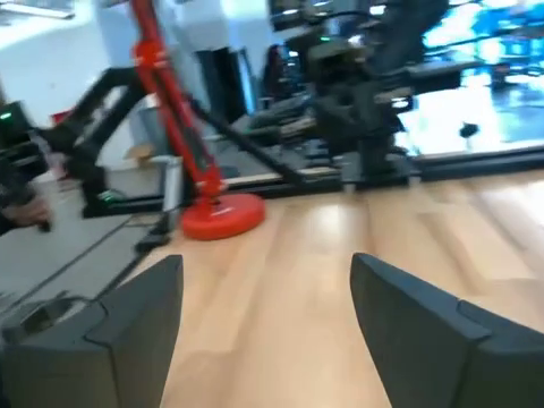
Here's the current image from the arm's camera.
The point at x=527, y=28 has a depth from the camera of 440.8 cm.
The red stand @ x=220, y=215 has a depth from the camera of 59.5 cm.
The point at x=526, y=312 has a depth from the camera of 32.4 cm.
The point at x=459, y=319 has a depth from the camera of 7.1 cm.
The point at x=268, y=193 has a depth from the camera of 71.1 cm.
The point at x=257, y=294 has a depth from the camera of 40.9 cm.
